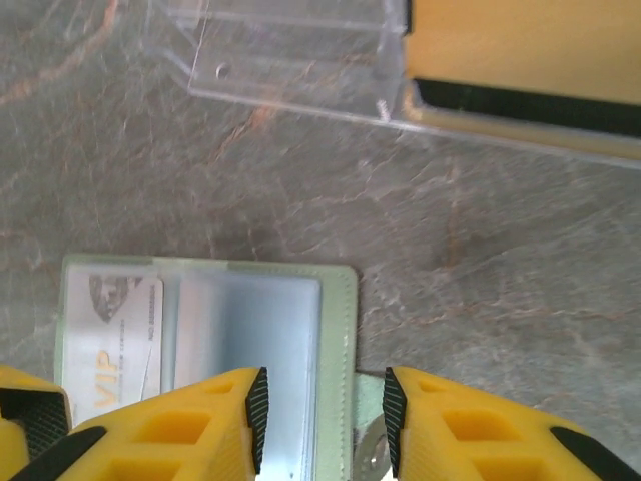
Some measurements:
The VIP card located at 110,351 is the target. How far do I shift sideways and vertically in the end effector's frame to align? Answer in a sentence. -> The gripper should go 4.0in left and 2.2in down.
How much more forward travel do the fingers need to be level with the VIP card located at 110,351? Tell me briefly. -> Looks like 2.8in.
